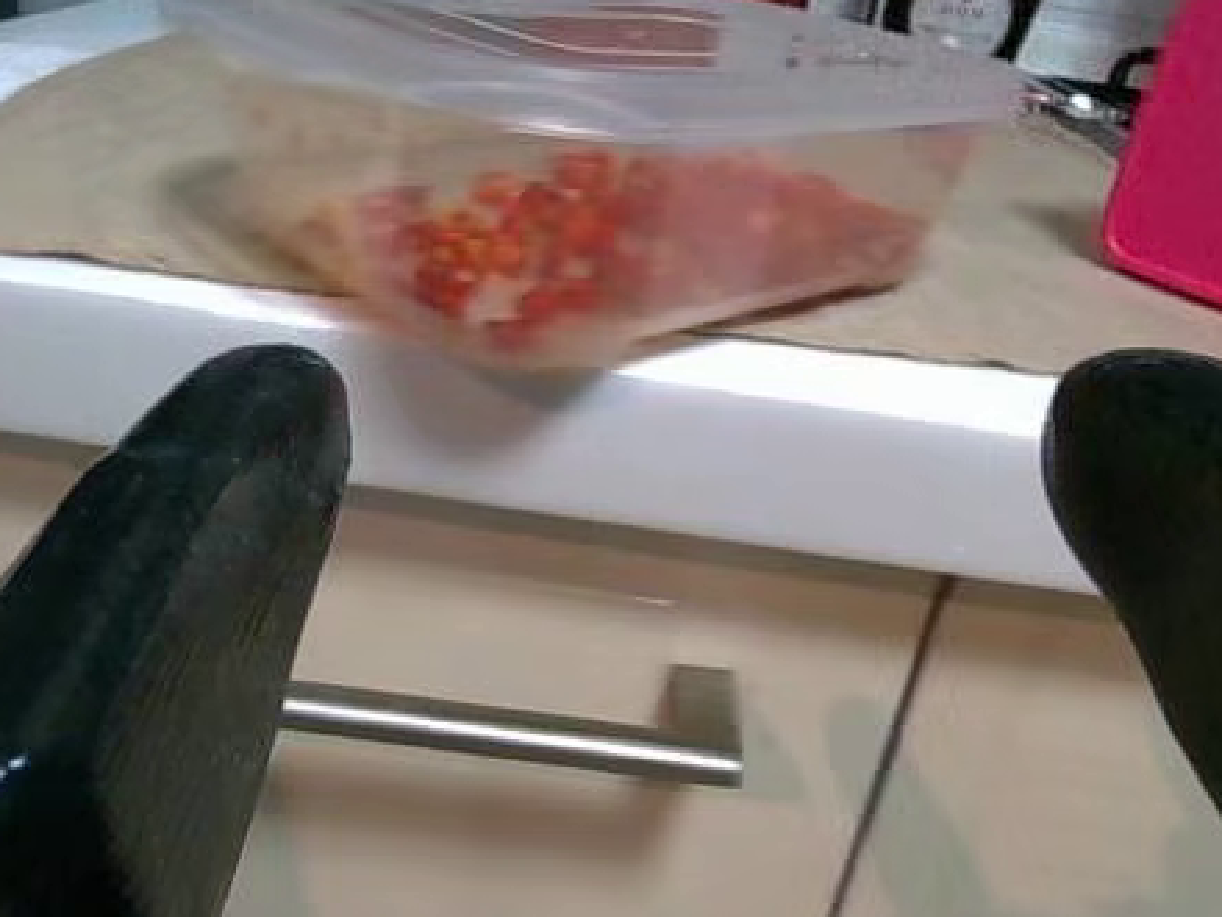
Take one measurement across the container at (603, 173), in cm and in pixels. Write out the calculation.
True span ≈ 16.9 cm
Endpoints: (242, 143), (942, 203)
Apparent span = √((942 − 242)² + (203 − 143)²) = 703 px
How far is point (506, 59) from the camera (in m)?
0.174
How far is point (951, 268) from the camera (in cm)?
32.3
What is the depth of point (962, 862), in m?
0.301
